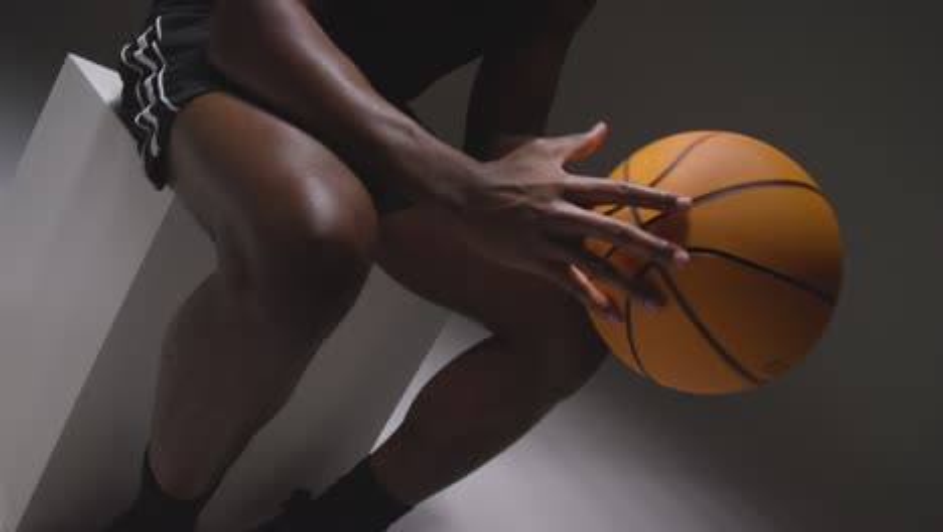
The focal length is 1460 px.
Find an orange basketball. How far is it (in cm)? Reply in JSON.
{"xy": [728, 267], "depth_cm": 131.5}
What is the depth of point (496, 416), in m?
1.544
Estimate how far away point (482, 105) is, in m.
1.589
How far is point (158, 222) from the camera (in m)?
1.450
